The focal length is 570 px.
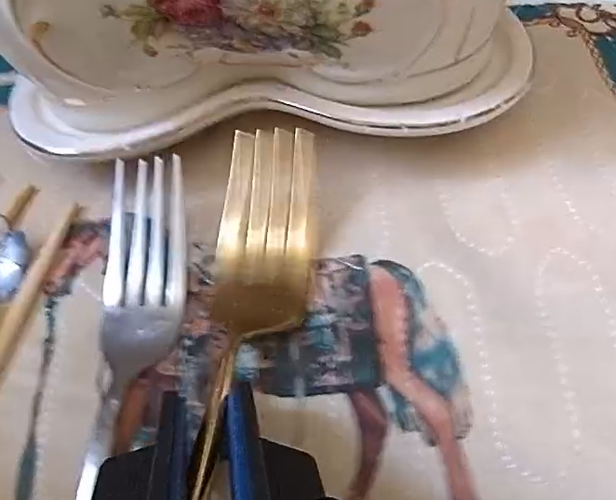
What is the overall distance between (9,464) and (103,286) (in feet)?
0.193

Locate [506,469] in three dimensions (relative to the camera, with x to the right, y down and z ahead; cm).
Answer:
(4.6, 4.8, 11.7)

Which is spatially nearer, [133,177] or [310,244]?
[310,244]

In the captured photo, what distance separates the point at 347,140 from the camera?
18.4 cm

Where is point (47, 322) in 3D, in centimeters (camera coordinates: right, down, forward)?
(-7.5, 2.1, 15.4)

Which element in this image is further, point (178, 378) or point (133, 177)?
point (133, 177)

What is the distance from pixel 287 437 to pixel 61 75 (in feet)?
0.386

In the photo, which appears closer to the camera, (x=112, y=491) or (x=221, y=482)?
(x=112, y=491)

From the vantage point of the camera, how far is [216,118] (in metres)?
0.173

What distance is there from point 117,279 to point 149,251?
0.51 inches

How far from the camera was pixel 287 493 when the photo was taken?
0.088 m

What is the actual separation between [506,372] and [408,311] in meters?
0.030

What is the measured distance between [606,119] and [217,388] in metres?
0.158

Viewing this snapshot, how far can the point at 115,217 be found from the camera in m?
0.174

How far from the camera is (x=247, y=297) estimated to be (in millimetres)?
143

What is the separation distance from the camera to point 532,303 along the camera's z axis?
0.467 feet

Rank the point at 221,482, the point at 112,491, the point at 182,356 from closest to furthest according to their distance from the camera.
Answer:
the point at 112,491
the point at 221,482
the point at 182,356

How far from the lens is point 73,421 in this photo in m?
0.134

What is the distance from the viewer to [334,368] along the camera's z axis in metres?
0.138

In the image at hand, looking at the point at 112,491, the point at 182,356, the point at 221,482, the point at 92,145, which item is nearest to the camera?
the point at 112,491

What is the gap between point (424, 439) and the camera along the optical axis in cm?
12.4

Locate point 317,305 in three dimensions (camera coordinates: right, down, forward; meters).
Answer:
(0.003, 0.014, 0.150)

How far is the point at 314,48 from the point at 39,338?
0.371 ft
